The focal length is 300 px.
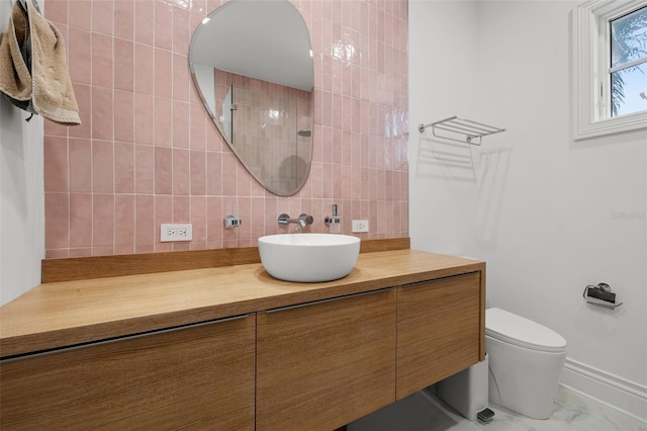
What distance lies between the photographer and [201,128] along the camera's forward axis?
130 cm

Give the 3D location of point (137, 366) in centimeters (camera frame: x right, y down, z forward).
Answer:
(-44, 35, 70)

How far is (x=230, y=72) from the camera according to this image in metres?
1.38

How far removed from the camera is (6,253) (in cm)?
77

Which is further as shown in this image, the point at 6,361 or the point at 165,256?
the point at 165,256

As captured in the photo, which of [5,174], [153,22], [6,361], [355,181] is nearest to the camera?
[6,361]

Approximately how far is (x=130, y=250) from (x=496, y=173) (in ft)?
7.77

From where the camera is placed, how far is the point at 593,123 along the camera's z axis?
175cm

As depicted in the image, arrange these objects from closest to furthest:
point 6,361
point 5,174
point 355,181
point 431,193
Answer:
point 6,361 → point 5,174 → point 355,181 → point 431,193

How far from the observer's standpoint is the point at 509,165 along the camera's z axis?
217cm

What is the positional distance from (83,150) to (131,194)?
217 millimetres

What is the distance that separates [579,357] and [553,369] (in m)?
0.50

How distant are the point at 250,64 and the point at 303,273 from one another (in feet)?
3.48

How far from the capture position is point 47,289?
94 cm

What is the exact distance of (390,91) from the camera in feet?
6.15

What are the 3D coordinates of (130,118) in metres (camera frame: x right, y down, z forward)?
(-0.76, -0.38, 1.16)

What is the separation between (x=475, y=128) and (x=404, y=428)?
2.05 meters

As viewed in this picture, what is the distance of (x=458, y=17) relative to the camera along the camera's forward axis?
2.22m

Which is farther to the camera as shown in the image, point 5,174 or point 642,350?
point 642,350

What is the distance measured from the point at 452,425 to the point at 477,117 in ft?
6.90

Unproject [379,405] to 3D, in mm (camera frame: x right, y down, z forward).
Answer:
(205, 694, 1086)

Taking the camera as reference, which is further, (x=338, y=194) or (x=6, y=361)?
(x=338, y=194)

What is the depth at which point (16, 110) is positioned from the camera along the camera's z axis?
84cm
